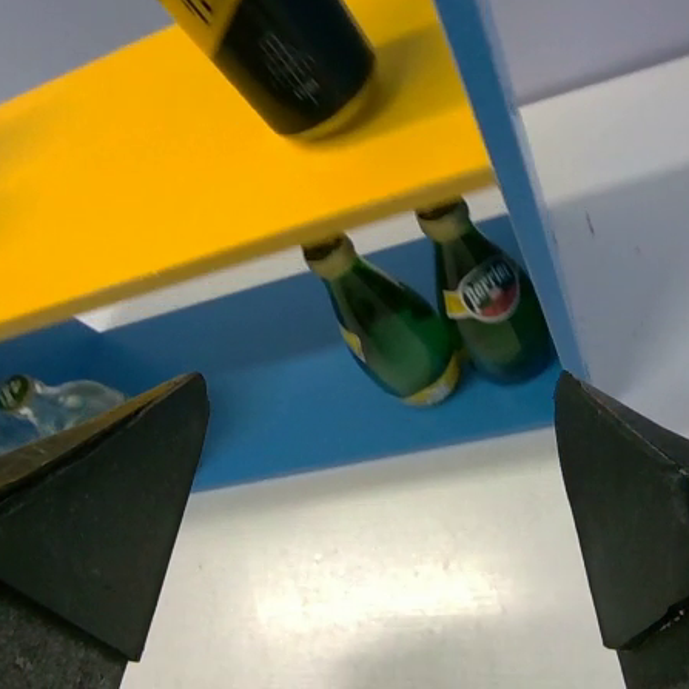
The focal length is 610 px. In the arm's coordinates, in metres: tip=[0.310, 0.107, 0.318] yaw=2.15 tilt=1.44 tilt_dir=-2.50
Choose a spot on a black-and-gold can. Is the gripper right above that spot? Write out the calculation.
Black-and-gold can: pixel (265, 11)
Going straight down, the gripper lands at: (578, 574)
Offset right in the picture ≈ -0.035 m
Offset up in the picture ≈ 0.139 m
Picture right, in the arm's axes = (cos(yaw), sin(yaw)) = (cos(2.15), sin(2.15)) = (-0.547, 0.837)
Picture up, in the arm's axes = (-sin(yaw), cos(yaw)) = (-0.837, -0.547)
Move = offset right × picture right + offset up × picture up = -0.035 × (-0.547, 0.837) + 0.139 × (-0.837, -0.547) = (-0.097, -0.105) m
Goal = tip + move = (0.310, 0.107) + (-0.097, -0.105) = (0.213, 0.002) m
Length of the move = √((-0.097)² + (-0.105)²) = 0.143 m
Lined up (within 0.02 m)? 0.143 ≥ 0.02, so no
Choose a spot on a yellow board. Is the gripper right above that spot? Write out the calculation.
Yellow board: pixel (125, 179)
Going straight down, the gripper lands at: (578, 574)
Offset right in the picture ≈ -0.160 m
Offset up in the picture ≈ 0.156 m
Picture right, in the arm's axes = (cos(yaw), sin(yaw)) = (cos(2.15), sin(2.15)) = (-0.547, 0.837)
Picture up, in the arm's axes = (-sin(yaw), cos(yaw)) = (-0.837, -0.547)
Move = offset right × picture right + offset up × picture up = -0.160 × (-0.547, 0.837) + 0.156 × (-0.837, -0.547) = (-0.043, -0.219) m
Goal = tip + move = (0.310, 0.107) + (-0.043, -0.219) = (0.267, -0.112) m
Length of the move = √((-0.043)² + (-0.219)²) = 0.223 m
Lined up (within 0.02 m)? 0.223 ≥ 0.02, so no
